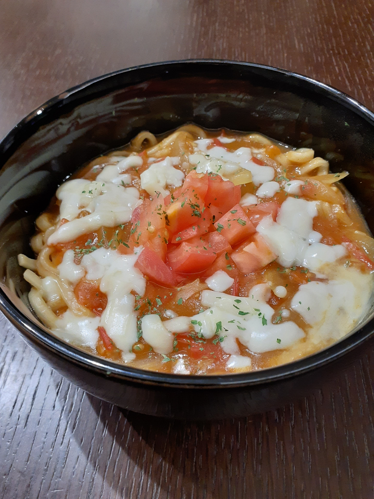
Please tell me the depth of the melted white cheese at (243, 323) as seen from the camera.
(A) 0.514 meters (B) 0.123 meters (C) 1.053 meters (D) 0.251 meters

D

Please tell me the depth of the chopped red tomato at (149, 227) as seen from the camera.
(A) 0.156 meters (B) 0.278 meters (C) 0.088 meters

B

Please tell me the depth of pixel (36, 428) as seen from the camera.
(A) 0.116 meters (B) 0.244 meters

B

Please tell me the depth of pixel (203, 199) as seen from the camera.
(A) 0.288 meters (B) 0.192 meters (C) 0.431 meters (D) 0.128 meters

A

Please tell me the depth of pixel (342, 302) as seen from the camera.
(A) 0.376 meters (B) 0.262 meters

B

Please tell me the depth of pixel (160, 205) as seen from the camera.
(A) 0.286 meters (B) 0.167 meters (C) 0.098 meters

A

